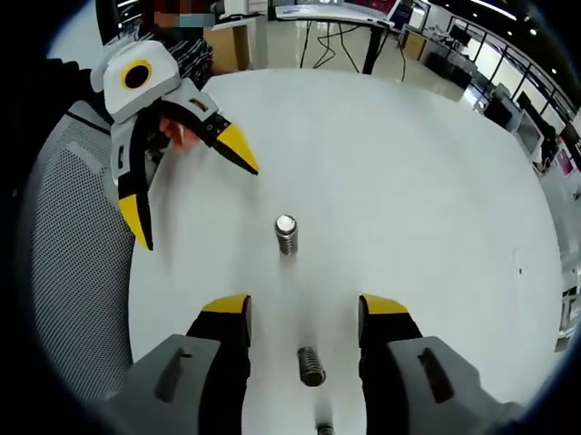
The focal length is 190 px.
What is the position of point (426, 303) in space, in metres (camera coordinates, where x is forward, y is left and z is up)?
(0.150, -0.132, -0.092)

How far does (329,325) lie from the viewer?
0.14m

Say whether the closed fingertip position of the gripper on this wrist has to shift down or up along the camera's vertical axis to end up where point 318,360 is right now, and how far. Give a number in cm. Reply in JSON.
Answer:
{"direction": "down", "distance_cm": 3.8}

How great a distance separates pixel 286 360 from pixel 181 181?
9.02 inches

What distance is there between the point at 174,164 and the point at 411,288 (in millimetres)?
325

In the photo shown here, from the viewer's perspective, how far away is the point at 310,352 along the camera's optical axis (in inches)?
4.91

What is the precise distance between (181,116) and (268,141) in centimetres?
12.0

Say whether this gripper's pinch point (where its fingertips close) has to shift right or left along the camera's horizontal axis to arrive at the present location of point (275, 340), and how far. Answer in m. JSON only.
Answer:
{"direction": "left", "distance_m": 0.023}

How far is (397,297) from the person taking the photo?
0.15 m

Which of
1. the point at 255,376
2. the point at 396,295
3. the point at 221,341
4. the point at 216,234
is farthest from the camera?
the point at 216,234

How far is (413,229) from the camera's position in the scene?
7.36 inches

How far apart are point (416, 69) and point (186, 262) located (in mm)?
3522

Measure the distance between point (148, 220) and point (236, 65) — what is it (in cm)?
190.6

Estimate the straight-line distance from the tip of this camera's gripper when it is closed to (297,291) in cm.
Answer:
3.4

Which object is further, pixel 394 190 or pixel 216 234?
pixel 394 190

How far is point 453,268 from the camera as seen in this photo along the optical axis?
0.543 feet

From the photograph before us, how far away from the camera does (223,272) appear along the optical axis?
0.535 feet

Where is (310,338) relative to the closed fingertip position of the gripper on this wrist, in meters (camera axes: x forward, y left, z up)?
(0.014, -0.006, -0.045)

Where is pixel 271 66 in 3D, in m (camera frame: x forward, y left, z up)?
(1.832, 0.322, 1.818)

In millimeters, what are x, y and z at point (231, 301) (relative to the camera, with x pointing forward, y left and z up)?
(98, 38, -50)

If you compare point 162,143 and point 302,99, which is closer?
point 162,143

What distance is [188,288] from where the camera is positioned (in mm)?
154

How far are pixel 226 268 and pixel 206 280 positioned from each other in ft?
0.08

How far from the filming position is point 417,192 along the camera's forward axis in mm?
210

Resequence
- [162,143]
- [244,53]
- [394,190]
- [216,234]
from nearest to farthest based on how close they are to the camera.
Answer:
[216,234] < [394,190] < [162,143] < [244,53]

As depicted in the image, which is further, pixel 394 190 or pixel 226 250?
pixel 394 190

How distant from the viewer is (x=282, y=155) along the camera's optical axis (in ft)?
0.74
